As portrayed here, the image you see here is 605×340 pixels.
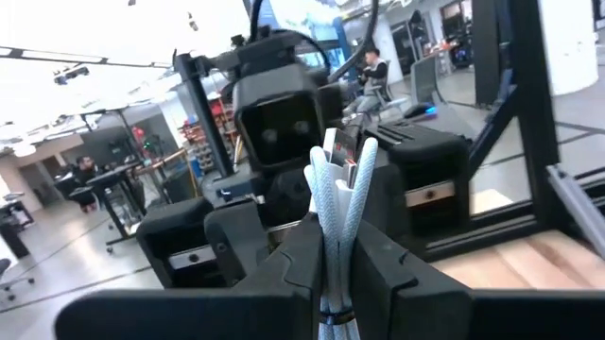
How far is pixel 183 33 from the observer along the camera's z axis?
4.21m

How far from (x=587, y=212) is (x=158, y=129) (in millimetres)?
4798

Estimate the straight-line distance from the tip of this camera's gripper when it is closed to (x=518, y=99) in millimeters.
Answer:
469

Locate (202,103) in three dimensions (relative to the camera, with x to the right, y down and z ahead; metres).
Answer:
(-0.325, -0.221, 0.970)

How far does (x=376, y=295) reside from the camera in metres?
0.07

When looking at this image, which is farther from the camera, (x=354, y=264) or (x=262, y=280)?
(x=354, y=264)

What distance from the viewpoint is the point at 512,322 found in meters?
0.04

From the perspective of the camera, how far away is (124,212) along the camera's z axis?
152.93 inches

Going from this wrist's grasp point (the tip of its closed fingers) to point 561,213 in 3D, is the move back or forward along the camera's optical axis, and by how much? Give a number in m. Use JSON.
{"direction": "forward", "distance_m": 0.377}

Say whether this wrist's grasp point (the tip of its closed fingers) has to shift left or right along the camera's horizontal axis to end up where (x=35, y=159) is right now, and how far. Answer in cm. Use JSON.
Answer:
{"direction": "left", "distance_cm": 415.0}

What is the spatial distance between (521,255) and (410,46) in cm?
507.5

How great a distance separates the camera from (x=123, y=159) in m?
4.13

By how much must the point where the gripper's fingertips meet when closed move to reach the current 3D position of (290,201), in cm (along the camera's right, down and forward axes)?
(-1.9, -0.2, 7.6)

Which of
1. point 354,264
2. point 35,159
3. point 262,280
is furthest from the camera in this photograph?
point 35,159

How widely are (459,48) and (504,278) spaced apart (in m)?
5.32

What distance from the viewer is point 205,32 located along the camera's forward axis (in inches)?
161.90

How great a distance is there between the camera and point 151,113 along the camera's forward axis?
4.43 metres

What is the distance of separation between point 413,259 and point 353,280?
0.92 inches

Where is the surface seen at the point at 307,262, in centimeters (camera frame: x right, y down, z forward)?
(0.1, 2.0, 7.0)

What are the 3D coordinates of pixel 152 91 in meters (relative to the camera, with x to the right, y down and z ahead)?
(-2.278, -1.224, 4.544)

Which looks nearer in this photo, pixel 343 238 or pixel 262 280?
pixel 262 280

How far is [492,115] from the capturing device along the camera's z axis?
46.4 centimetres

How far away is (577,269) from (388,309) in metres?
0.52

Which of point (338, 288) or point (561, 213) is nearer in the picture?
point (338, 288)

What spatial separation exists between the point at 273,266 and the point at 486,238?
0.56 m

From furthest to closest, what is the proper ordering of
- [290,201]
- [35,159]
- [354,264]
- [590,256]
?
[35,159], [590,256], [290,201], [354,264]

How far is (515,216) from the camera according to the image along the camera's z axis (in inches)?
21.57
